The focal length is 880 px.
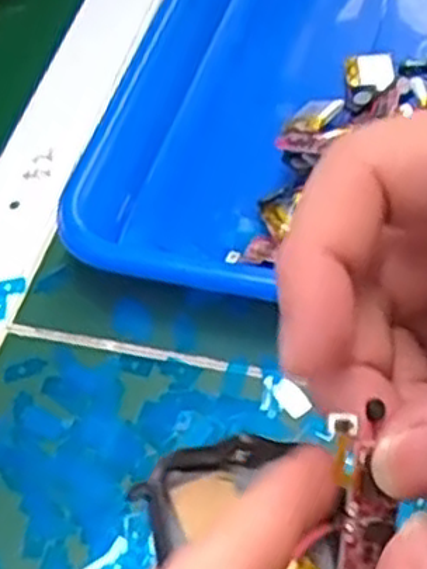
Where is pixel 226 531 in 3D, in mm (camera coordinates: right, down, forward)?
(2, 43, 150)

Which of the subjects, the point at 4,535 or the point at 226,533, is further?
the point at 4,535

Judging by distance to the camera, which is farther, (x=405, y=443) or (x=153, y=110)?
(x=153, y=110)

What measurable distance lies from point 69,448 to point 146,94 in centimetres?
15.6

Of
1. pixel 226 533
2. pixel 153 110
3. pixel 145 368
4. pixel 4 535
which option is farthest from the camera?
pixel 153 110

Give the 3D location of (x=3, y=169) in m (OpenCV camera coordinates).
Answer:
(-0.095, -0.051, 0.410)

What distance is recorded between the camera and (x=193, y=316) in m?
0.34

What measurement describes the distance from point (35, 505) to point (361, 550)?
0.17m

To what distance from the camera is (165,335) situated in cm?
34.3

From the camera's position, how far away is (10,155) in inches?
16.22

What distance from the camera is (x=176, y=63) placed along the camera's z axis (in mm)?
406

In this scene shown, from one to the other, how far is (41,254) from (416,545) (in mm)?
246

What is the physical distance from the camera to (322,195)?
0.550 feet

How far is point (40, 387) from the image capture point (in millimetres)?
331

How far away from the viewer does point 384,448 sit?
16.4 centimetres

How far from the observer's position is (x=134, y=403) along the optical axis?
32.3 centimetres

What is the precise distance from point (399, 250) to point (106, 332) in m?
0.18

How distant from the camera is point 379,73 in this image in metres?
0.40

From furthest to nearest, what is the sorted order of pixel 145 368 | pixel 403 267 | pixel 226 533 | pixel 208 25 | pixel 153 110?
pixel 208 25 > pixel 153 110 > pixel 145 368 > pixel 403 267 > pixel 226 533

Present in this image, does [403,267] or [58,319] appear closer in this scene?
[403,267]

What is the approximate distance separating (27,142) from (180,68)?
0.08 metres

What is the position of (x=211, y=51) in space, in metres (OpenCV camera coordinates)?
(-0.001, -0.109, 0.430)

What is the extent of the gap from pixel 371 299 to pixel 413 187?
29mm
